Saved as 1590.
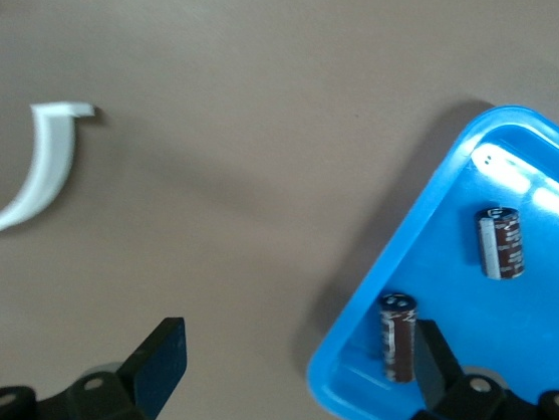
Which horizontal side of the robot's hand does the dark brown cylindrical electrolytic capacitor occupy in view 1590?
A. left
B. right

B

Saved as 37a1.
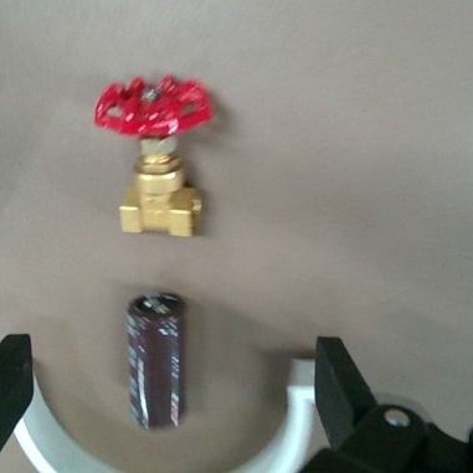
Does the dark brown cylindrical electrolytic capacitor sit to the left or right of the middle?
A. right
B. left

B

